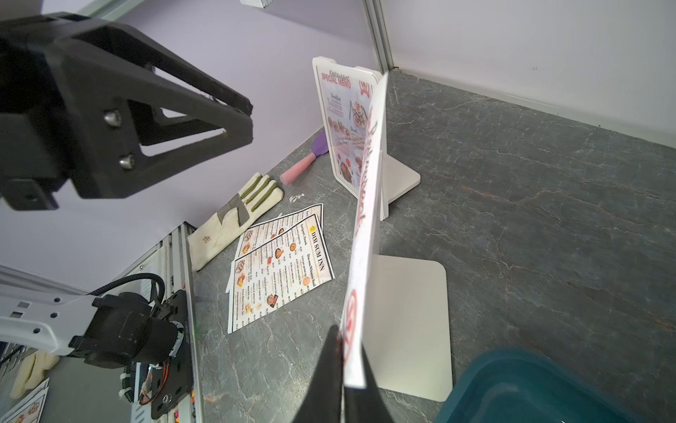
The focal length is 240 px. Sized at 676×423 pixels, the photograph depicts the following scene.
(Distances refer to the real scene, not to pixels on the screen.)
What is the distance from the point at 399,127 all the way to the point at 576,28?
28.5 cm

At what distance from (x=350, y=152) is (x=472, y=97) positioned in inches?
12.28

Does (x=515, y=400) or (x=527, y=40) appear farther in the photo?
(x=527, y=40)

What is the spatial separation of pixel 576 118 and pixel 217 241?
2.333 ft

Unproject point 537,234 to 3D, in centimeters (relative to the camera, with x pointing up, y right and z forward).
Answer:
(-3.5, 25.5, 30.4)

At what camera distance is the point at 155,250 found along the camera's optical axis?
63.4 centimetres

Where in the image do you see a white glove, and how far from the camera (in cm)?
[233,217], 56.8 cm

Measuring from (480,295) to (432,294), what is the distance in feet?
0.181

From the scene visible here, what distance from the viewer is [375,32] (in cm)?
62.8

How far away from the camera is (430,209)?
38.3cm

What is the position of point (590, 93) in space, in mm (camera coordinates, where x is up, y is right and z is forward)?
(153, 369, 346)

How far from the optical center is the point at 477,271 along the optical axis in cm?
30.8

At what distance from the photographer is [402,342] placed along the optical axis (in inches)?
11.51

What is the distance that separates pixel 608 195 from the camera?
0.972ft

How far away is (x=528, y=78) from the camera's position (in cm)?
40.1

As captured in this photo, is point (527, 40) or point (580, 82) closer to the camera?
point (580, 82)

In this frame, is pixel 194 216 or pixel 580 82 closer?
pixel 580 82

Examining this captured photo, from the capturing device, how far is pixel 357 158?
0.358 m
